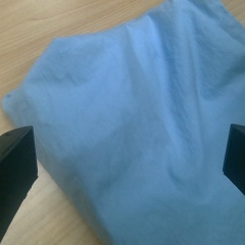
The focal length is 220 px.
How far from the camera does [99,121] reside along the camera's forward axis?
0.507ft

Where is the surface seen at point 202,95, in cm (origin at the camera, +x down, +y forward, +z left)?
(-2.3, 19.4, -6.8)

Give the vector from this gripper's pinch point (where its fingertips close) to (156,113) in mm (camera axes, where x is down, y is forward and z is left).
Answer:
(-13, 64, -24)

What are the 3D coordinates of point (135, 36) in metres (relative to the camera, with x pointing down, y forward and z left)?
(-0.073, 0.187, -0.010)

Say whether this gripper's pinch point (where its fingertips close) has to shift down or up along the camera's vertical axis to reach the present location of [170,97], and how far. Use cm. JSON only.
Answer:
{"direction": "up", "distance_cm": 2.7}

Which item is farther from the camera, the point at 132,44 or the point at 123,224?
the point at 132,44

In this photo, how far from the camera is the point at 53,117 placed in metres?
0.148

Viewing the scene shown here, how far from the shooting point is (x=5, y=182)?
0.068m

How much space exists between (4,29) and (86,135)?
0.459 ft

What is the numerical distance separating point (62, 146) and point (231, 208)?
0.141m

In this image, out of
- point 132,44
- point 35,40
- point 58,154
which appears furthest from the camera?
point 35,40

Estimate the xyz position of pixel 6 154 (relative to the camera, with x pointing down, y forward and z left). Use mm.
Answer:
(11, 70, 38)

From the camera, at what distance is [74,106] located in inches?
5.98

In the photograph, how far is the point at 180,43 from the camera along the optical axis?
7.57 inches

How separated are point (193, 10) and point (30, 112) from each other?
159 mm

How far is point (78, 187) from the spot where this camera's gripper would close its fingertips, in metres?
0.062

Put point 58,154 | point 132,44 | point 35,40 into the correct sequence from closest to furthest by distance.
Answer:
1. point 58,154
2. point 132,44
3. point 35,40

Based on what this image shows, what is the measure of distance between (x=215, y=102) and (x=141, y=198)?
105 mm

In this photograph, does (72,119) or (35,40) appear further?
(35,40)

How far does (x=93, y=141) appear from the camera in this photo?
0.495ft

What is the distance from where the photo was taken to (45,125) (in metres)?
0.148

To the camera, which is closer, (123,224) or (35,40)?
(123,224)

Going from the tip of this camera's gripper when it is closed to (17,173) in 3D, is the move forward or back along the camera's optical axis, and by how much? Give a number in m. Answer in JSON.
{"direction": "back", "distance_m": 0.037}

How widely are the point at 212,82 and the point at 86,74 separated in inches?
4.30

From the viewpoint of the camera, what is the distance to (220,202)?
0.180 meters

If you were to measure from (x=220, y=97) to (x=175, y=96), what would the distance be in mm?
41

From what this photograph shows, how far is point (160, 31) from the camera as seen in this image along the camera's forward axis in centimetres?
20.1
